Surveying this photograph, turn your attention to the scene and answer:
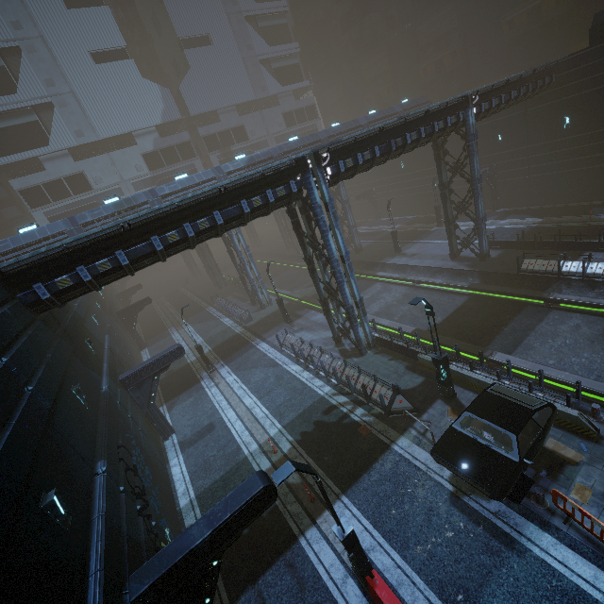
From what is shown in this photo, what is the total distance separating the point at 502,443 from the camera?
31.7 feet

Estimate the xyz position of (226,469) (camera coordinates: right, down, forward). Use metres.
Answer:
(-3.75, 8.26, 14.90)

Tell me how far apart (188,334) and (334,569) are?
27.2 meters

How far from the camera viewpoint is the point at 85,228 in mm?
22156

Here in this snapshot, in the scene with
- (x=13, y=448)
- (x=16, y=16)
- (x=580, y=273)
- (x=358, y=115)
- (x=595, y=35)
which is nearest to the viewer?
(x=13, y=448)

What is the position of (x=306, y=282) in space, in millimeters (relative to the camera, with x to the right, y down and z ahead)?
(530, -2414, 37688)

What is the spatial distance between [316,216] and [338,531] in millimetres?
12946

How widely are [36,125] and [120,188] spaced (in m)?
11.1

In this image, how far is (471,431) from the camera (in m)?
10.3

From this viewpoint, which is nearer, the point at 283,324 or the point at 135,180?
the point at 283,324

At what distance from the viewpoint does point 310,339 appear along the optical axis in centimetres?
2312

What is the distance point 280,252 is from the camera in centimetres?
5209

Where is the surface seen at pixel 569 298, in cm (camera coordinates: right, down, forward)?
(1573, -19, 1775)

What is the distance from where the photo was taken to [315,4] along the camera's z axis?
2138 inches

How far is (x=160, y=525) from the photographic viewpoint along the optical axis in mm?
10344

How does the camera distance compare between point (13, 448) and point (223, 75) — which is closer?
point (13, 448)

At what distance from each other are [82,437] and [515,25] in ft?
183

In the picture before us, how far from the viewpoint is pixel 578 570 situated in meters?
7.97

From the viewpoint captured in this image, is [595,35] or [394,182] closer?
[595,35]

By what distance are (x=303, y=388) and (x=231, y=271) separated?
4259 centimetres

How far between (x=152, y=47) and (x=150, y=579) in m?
83.2

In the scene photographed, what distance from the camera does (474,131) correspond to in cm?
2089

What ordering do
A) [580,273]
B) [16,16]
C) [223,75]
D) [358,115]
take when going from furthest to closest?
1. [358,115]
2. [223,75]
3. [16,16]
4. [580,273]
